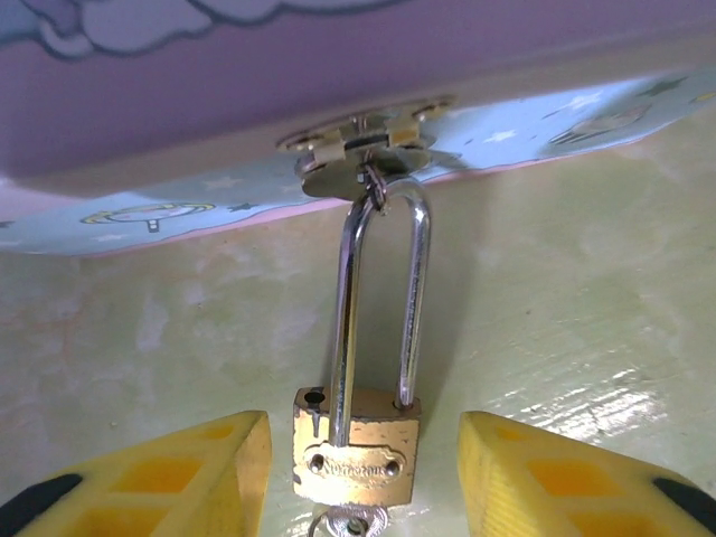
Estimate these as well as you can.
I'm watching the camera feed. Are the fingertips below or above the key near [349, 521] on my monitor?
Above.
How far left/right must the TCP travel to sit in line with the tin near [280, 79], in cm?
1.0 centimeters left.
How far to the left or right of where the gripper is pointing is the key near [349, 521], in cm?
0.3 centimeters left.
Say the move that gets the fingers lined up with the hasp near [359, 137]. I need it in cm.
0.1 centimeters left; 5.8 centimeters up.
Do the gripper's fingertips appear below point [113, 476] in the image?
No.
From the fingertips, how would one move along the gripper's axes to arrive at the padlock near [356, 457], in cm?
0.1 centimeters left; 1.5 centimeters down; 0.1 centimeters back.
